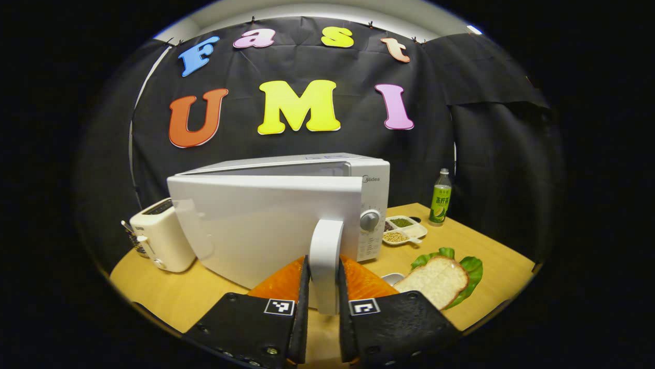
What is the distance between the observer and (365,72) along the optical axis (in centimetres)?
65.4

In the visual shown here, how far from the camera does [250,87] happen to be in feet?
1.782

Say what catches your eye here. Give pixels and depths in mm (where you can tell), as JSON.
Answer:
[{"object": "counter", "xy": [478, 240]}, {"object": "sandwich", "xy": [436, 282]}, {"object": "door", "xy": [265, 225], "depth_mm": 149}, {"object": "microwave", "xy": [358, 175]}]

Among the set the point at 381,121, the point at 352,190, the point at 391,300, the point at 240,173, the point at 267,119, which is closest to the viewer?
the point at 391,300

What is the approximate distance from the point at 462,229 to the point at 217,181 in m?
0.630

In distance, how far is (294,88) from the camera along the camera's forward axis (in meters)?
0.602

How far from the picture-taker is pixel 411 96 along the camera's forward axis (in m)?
0.671

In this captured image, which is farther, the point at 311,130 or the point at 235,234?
the point at 311,130

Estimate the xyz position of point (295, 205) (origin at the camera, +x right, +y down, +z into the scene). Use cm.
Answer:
(-2.7, 2.0, 13.6)

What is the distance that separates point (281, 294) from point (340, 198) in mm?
90

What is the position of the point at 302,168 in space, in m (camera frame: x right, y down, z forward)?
(-0.041, -0.030, 0.269)

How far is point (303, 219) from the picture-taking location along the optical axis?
0.454ft

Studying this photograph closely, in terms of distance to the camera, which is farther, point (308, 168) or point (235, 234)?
point (308, 168)

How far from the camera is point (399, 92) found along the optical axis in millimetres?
675

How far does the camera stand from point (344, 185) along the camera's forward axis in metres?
0.128

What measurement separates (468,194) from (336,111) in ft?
2.649

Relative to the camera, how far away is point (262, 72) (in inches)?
21.16

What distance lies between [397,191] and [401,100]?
1.739 feet
